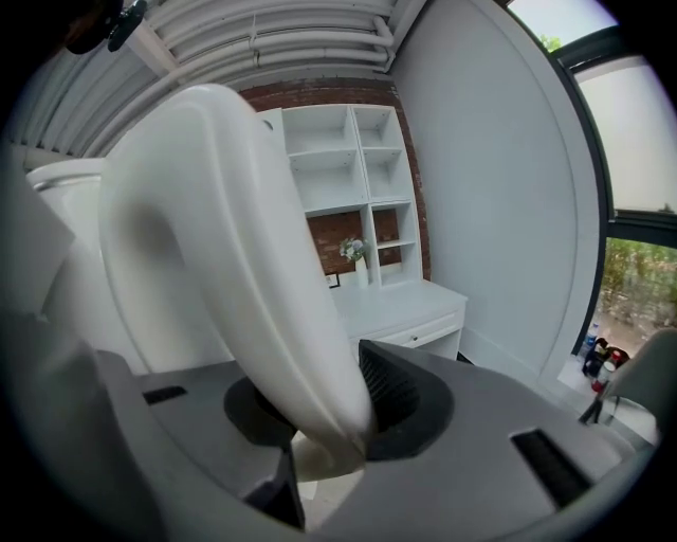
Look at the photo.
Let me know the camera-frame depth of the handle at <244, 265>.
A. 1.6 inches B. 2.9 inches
A
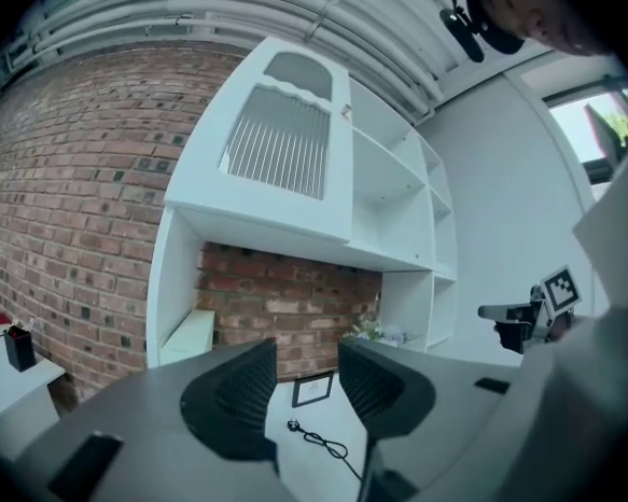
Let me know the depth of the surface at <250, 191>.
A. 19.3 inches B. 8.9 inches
B
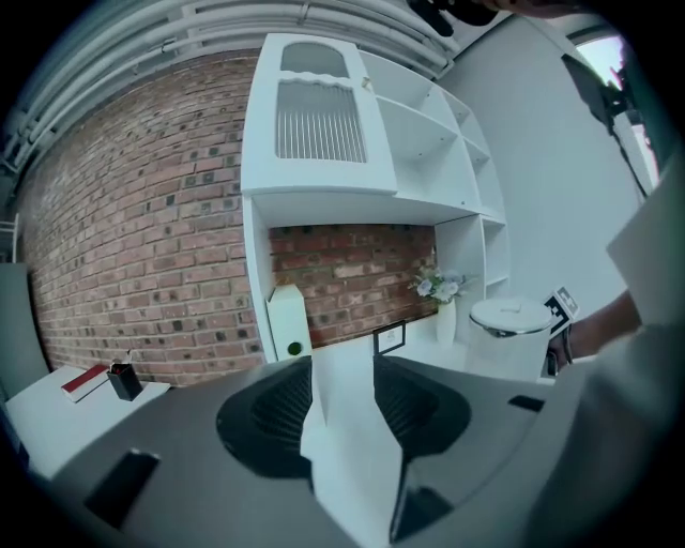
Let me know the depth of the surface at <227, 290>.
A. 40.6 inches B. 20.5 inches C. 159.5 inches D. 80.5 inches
B
